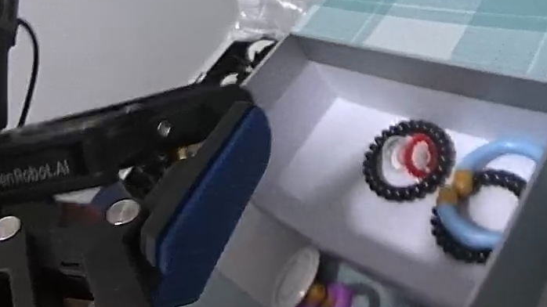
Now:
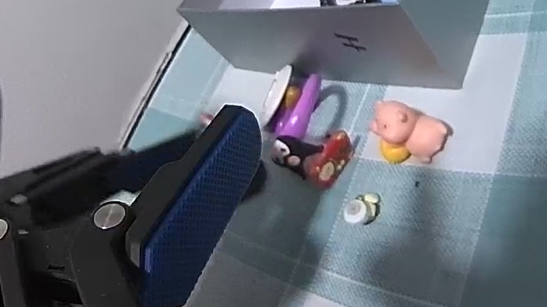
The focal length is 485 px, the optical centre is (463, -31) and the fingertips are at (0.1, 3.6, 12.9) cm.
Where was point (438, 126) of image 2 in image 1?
out of view
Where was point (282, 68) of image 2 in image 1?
[307, 249]
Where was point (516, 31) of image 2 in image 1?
out of view
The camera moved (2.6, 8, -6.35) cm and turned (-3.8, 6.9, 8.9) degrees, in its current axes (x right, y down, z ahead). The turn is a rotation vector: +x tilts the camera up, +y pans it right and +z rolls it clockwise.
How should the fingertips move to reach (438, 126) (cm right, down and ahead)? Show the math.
Same point in image 1: out of view, so can't triangulate
Depth by eye ≈ 20.4 cm
Right of the camera ≈ -1.1 cm
Down from the camera ≈ 6.9 cm
From the fingertips = (right, down, depth) − fingertips = (-1.1, 6.9, 20.4) − (0.1, 3.6, 12.9) = (-1.2, 3.3, 7.5) cm
Would closing now pinch that exact spot? no
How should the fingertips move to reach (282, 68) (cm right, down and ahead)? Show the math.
Same point in image 1: (307, 249)
Lens distortion: too large to triangulate
Depth by eye ≈ 26.3 cm
Right of the camera ≈ -10.5 cm
Down from the camera ≈ 5.7 cm
From the fingertips = (right, down, depth) − fingertips = (-10.5, 5.7, 26.3) − (0.1, 3.6, 12.9) = (-10.6, 2.1, 13.4) cm
Would closing now pinch that exact spot? no
